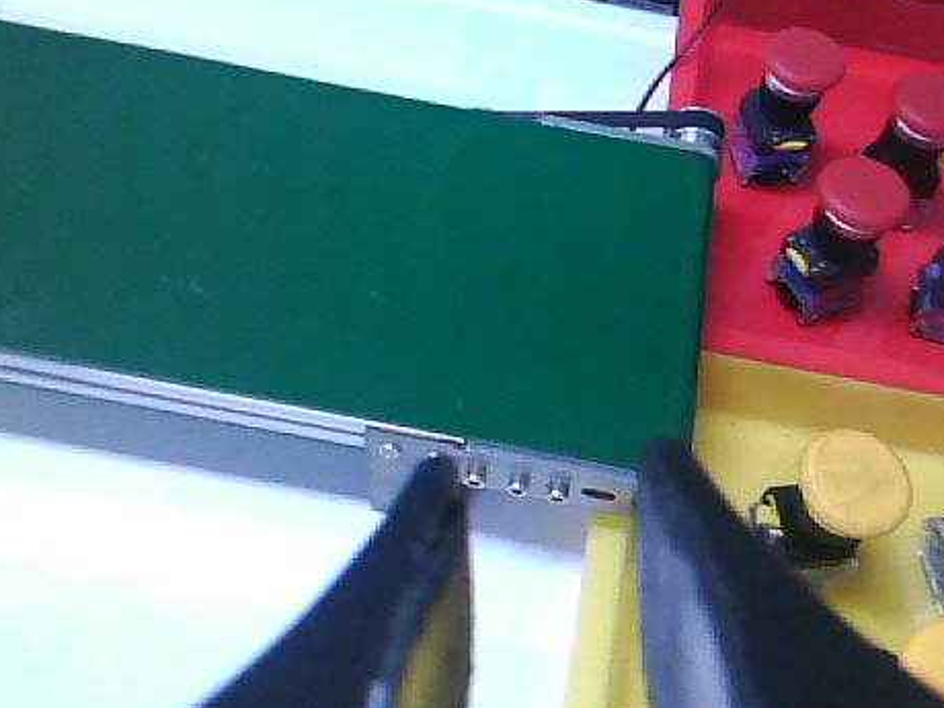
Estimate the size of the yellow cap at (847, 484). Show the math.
Real size ≈ 3.7 cm
Edge pixels: (799, 484), (910, 484)
Size in pixels = 910 - 799 = 111 px
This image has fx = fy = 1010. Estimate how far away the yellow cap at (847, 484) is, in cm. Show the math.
Depth = focal length · real size / size in pixels = 1010 · 3.7 / 111 = 33.7 cm
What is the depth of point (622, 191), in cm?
40.7
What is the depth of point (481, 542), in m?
0.39
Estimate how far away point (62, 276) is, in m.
0.36
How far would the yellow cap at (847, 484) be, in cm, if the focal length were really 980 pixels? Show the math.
Depth = focal length · real size / size in pixels = 980 · 3.7 / 111 = 32.7 cm
